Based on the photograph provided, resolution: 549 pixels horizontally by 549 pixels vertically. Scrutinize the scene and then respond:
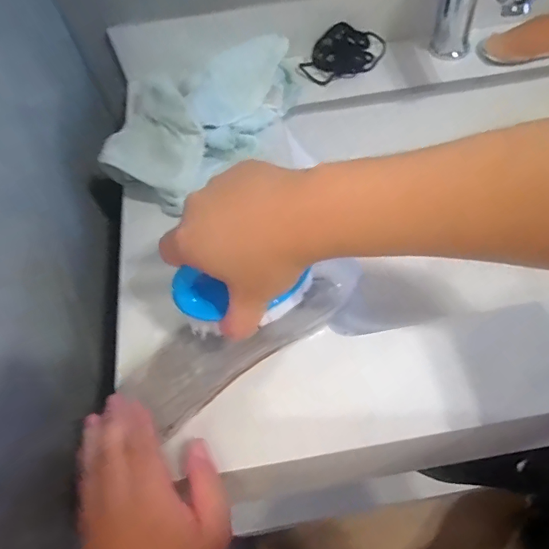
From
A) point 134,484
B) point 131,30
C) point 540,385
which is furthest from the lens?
point 131,30

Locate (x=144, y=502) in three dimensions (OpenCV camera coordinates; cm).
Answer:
(-8.6, 15.2, 30.0)

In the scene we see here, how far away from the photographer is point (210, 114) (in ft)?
1.533

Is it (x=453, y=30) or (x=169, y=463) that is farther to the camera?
(x=453, y=30)

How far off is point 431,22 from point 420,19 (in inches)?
0.53

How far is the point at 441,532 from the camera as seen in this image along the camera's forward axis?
37.77 inches

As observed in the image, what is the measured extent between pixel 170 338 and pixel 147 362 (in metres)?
0.027

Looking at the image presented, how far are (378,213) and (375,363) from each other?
140 mm

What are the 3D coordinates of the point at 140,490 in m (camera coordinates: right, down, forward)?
(-0.090, 0.147, 0.305)

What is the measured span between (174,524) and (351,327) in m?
0.231

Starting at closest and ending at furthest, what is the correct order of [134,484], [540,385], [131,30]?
1. [134,484]
2. [540,385]
3. [131,30]

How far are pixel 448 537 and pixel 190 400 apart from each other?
897mm

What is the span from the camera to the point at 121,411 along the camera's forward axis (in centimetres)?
34.8

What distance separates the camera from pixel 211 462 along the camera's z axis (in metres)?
0.325

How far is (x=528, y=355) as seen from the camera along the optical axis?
1.150ft

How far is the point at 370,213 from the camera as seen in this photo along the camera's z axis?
280mm

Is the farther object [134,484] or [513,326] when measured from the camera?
[513,326]

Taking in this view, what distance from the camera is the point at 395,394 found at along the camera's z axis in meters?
0.348

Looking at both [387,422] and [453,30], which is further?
[453,30]

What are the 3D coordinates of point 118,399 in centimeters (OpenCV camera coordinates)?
(-12.0, 9.8, 35.6)

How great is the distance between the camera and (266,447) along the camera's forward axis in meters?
0.334

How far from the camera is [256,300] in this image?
308mm

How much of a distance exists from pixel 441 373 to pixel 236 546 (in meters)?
0.746
